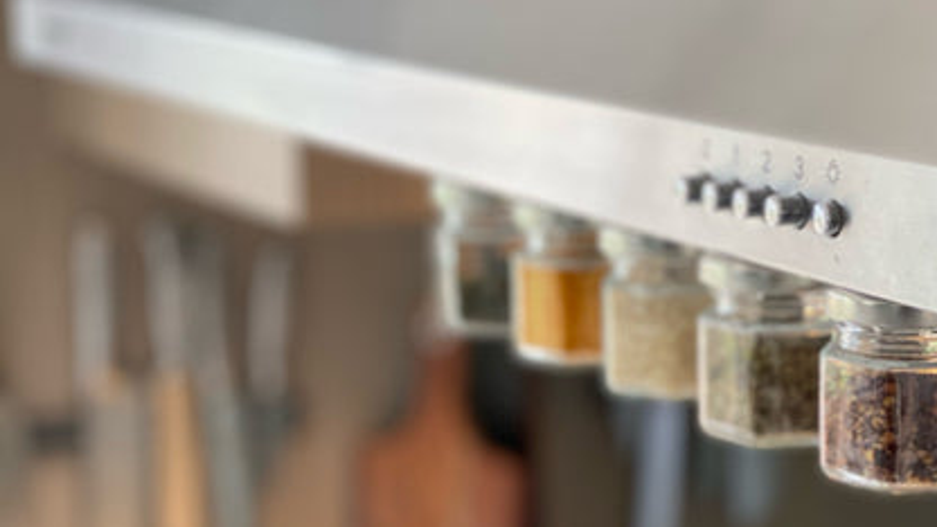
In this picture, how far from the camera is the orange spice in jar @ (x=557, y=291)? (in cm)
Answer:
131.7 centimetres, roughly.
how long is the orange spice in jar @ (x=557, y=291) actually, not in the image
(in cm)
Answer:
It's 6.0 centimetres long.
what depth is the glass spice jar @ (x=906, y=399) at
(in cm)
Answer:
Depth: 110.4 centimetres.
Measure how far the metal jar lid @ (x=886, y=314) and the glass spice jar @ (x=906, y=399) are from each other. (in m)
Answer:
They're about 0.029 metres apart.
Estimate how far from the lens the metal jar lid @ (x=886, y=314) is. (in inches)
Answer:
I'd estimate 43.4 inches.
